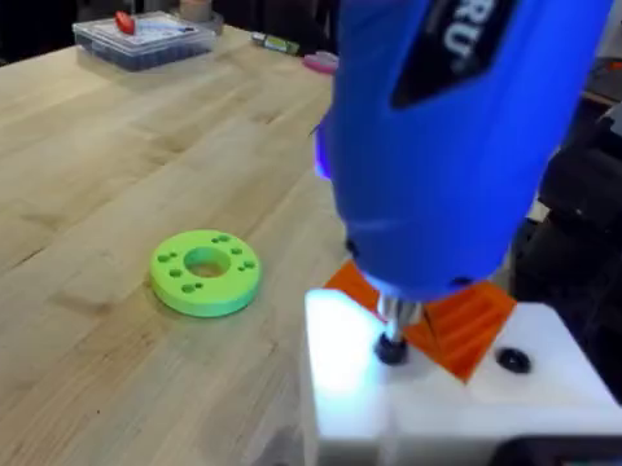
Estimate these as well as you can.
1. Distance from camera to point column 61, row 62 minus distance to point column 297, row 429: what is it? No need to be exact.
~38cm
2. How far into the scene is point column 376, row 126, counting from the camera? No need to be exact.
~9cm
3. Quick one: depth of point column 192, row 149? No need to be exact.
~56cm
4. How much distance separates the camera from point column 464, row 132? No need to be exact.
~9cm
